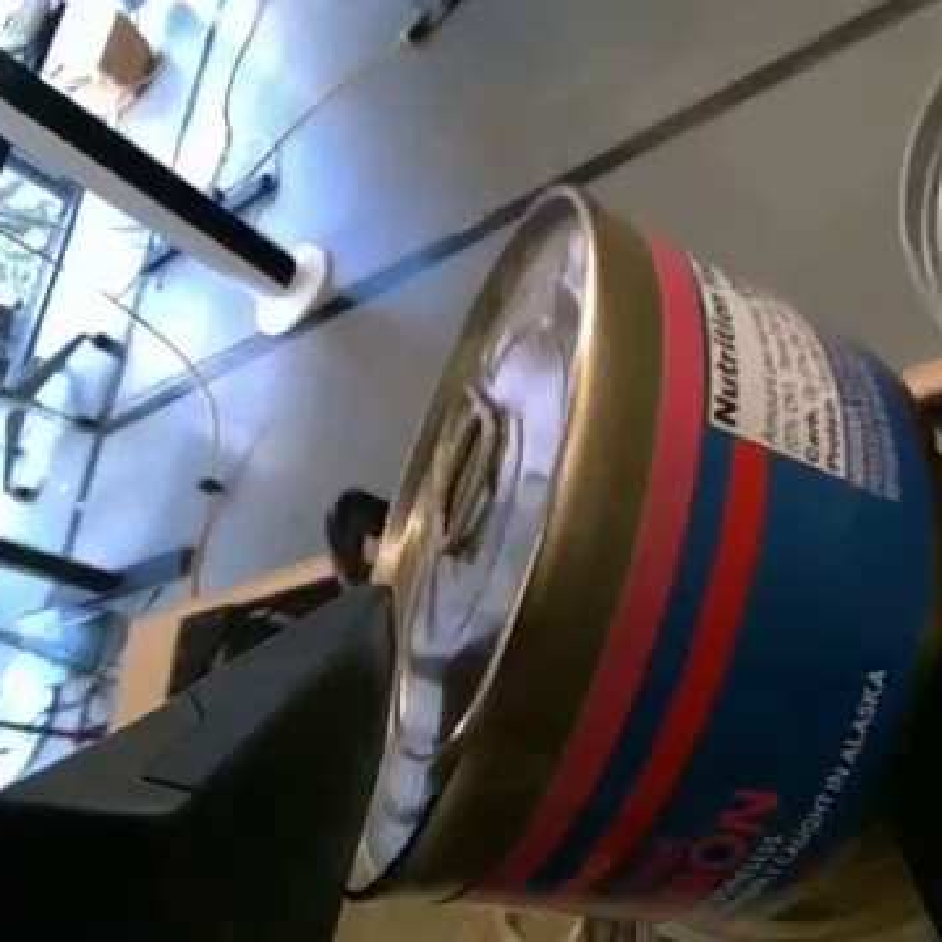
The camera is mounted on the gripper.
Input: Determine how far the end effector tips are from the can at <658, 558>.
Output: Roughly 3.6 cm
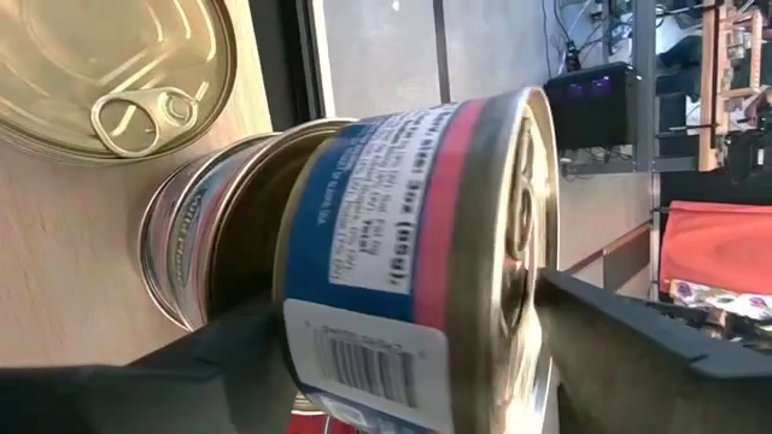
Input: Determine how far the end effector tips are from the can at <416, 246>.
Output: Roughly 4.4 cm
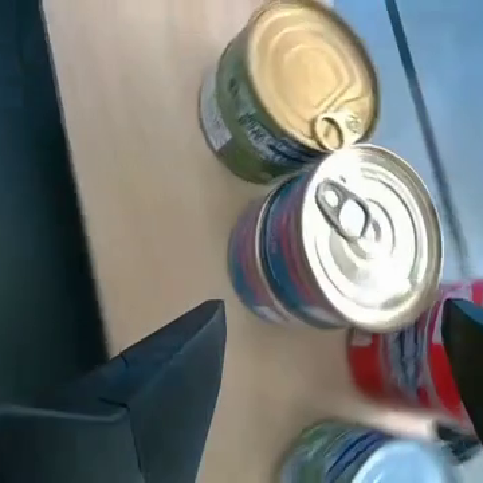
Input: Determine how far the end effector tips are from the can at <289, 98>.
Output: Roughly 13.8 cm
